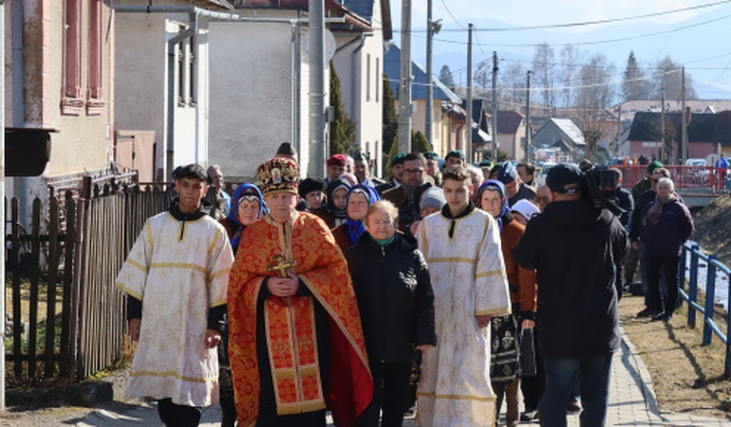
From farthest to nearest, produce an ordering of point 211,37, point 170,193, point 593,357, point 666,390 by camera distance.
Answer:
point 211,37, point 170,193, point 666,390, point 593,357

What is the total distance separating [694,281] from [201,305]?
10453mm

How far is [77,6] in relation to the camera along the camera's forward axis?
69.2 feet

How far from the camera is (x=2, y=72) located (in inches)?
415

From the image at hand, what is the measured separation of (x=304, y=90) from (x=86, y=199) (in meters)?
29.5

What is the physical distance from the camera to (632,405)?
475 inches

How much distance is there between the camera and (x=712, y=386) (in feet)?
43.8

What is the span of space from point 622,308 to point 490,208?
33.8 ft

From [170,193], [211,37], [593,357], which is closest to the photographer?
[593,357]

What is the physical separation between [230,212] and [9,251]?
8.62 ft

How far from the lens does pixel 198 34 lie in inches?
1223

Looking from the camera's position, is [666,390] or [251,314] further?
[666,390]

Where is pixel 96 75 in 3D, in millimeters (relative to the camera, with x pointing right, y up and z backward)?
(-4059, 2080, -22381)

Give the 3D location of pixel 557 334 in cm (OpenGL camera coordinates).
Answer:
(114, -72, -878)

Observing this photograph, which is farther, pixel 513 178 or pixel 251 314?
pixel 513 178

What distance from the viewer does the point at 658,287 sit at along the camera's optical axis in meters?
18.7

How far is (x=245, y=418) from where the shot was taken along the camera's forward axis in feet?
29.8

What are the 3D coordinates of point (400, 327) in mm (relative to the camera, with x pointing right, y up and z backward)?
(212, -698, -9061)

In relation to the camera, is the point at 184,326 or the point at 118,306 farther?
the point at 118,306

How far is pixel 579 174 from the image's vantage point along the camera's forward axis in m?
8.93

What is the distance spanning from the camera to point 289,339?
8.95 meters

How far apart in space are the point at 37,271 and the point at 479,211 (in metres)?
3.94

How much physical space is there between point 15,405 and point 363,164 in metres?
5.97
